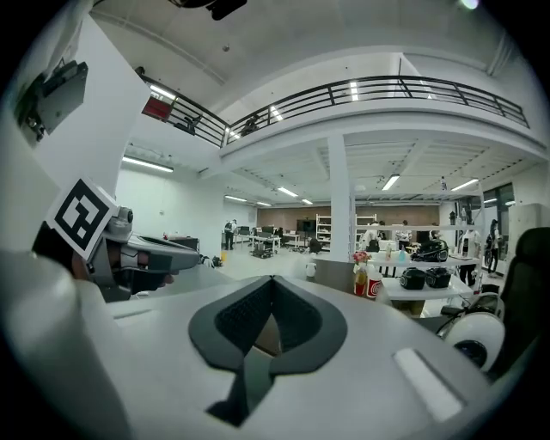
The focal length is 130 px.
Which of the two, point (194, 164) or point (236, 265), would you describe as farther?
point (236, 265)

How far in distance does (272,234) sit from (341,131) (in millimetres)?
4491

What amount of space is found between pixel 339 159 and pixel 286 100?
5.929 feet

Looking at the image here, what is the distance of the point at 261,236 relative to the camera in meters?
5.41

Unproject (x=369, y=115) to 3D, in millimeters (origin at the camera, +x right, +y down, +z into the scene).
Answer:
(1223, -1308, 1186)

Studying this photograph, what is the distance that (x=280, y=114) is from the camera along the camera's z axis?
2.10 m

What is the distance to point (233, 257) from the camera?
473.2 cm

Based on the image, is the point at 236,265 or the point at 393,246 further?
the point at 236,265

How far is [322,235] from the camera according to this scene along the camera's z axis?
5938mm

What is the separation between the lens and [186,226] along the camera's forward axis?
3158 millimetres

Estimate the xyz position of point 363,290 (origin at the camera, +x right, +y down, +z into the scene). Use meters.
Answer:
(0.505, 0.419, 0.592)

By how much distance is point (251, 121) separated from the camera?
8.375 ft

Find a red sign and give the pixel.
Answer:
(159,107)

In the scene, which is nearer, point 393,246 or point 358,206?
point 393,246

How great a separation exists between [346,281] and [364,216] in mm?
5471

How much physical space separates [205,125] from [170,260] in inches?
145.69

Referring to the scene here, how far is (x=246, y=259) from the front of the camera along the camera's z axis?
4.60m

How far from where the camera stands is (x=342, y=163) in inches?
54.66
